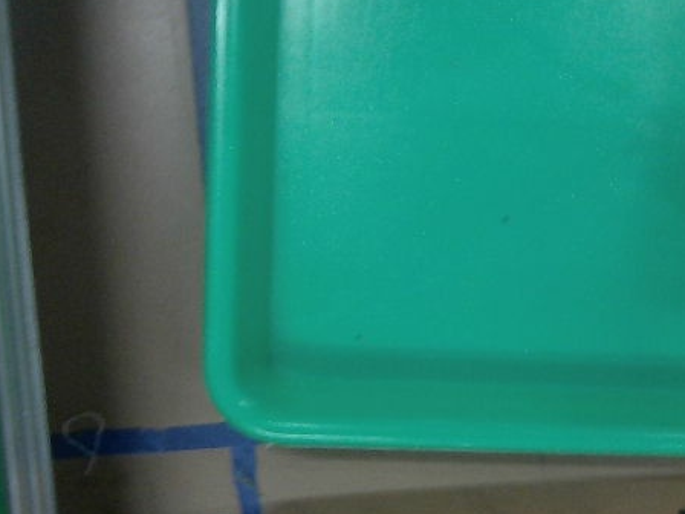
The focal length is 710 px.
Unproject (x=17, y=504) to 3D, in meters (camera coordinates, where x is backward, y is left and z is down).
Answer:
(-0.217, 0.096, 0.073)

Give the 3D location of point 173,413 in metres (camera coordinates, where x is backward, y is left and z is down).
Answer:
(-0.283, 0.066, 0.061)

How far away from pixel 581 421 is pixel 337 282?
0.356 ft

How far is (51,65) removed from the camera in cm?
28.3

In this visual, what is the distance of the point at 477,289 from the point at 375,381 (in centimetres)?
5.4

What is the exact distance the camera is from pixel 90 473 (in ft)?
0.93

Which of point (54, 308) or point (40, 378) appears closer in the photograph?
point (40, 378)

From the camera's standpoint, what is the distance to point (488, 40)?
0.28 meters

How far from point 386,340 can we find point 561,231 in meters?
0.08

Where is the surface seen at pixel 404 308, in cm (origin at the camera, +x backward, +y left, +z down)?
(-28.0, -2.5, 2.0)

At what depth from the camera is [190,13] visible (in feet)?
0.93

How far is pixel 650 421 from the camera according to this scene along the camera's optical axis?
0.26 m

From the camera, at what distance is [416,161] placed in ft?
0.92

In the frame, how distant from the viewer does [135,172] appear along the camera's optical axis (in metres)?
0.28

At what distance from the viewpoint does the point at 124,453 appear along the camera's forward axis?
28.4cm

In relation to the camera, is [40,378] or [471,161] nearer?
[40,378]

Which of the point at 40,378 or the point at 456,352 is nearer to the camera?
the point at 40,378

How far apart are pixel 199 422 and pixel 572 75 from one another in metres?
0.20

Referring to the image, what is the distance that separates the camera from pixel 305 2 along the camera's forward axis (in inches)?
11.05

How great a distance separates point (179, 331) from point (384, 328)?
3.14 inches

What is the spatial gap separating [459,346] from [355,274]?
0.05 m
